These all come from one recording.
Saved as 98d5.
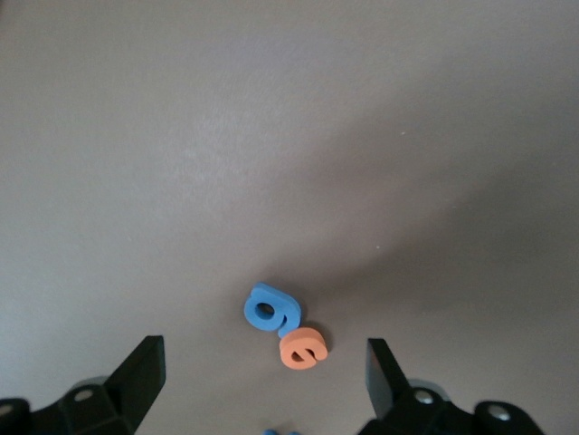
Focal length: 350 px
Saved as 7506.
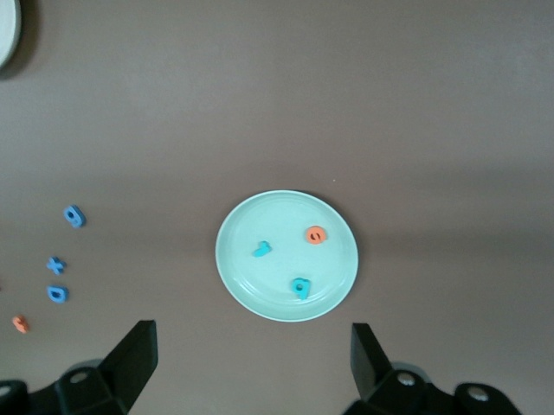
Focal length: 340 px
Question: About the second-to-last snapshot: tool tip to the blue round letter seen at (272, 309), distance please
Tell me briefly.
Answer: Around 43 mm to the blue round letter seen at (272, 309).

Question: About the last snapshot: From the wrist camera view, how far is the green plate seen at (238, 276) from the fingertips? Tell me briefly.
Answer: About 348 mm from the green plate seen at (238, 276).

